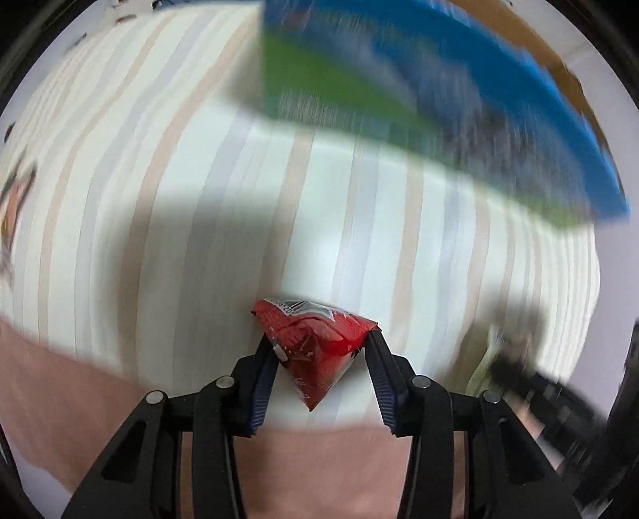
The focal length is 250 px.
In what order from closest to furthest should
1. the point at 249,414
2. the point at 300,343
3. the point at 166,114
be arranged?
the point at 249,414 → the point at 300,343 → the point at 166,114

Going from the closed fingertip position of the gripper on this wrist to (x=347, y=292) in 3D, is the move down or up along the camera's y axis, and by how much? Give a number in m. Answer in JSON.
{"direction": "up", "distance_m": 0.023}

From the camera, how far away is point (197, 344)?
11.8 cm

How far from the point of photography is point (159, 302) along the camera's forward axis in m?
0.113

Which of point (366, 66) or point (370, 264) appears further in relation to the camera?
point (370, 264)

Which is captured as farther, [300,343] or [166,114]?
[166,114]

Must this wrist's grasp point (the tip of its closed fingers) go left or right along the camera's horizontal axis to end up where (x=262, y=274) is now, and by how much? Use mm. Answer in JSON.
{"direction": "left", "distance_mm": 30}

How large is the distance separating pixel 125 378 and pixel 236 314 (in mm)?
92

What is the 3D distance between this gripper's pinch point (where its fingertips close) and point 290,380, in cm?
3.2

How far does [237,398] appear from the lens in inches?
2.84

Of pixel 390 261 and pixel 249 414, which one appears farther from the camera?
pixel 390 261

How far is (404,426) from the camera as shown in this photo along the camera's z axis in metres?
0.065

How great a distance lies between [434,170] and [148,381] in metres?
0.236

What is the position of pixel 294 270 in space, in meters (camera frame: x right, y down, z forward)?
(-0.013, -0.001, 0.129)

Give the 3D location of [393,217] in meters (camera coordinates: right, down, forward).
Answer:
(0.045, -0.033, 0.142)

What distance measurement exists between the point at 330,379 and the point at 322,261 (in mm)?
63

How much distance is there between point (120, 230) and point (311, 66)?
0.135 meters

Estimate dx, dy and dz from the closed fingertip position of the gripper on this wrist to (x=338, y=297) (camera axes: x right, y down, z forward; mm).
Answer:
(10, -21, 3)

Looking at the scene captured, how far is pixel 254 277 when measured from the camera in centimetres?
12.5

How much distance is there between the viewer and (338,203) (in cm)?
13.6

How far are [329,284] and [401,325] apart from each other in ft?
0.169

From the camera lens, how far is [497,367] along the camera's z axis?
126mm

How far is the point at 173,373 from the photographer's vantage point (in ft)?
0.376

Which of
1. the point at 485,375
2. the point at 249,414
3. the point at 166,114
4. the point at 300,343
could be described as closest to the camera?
the point at 249,414

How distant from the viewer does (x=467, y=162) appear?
138mm

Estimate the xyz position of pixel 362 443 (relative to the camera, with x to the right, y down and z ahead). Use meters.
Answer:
(0.030, 0.120, 0.139)

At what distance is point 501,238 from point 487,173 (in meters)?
0.053
